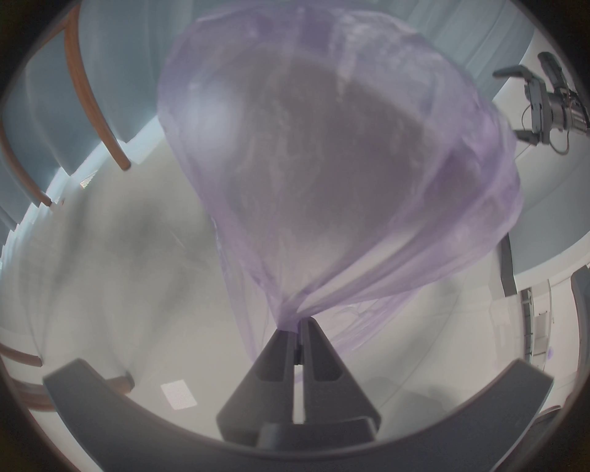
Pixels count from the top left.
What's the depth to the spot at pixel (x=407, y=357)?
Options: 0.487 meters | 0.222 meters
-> 0.222 meters
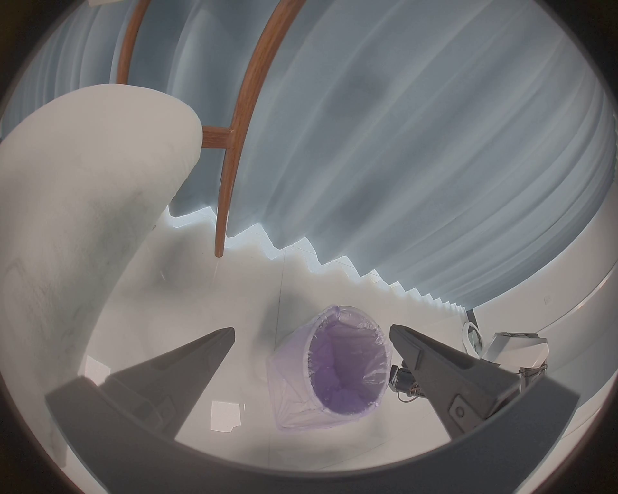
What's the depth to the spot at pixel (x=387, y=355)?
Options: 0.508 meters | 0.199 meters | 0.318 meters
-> 0.318 meters
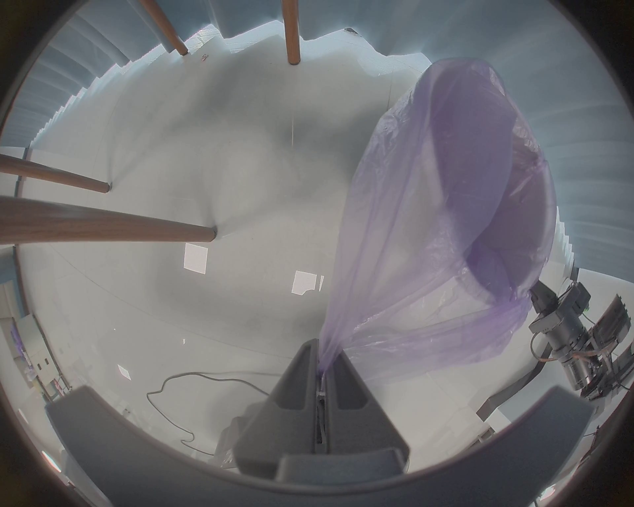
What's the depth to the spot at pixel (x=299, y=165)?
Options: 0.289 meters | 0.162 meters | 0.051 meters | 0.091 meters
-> 0.289 meters
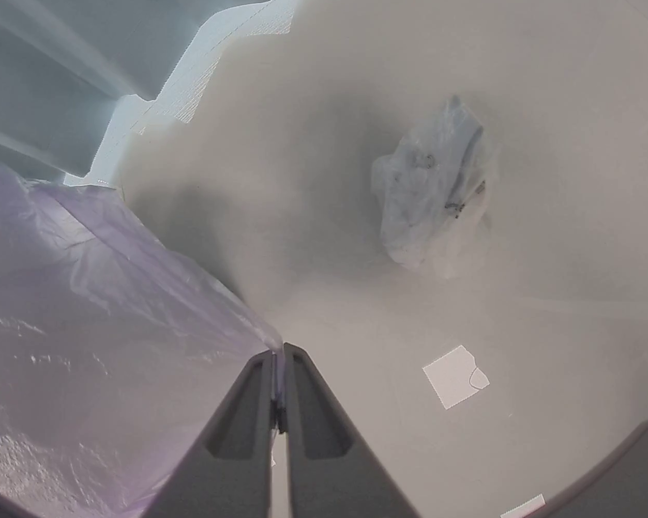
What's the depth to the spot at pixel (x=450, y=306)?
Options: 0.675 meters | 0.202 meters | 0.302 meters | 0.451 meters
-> 0.202 meters
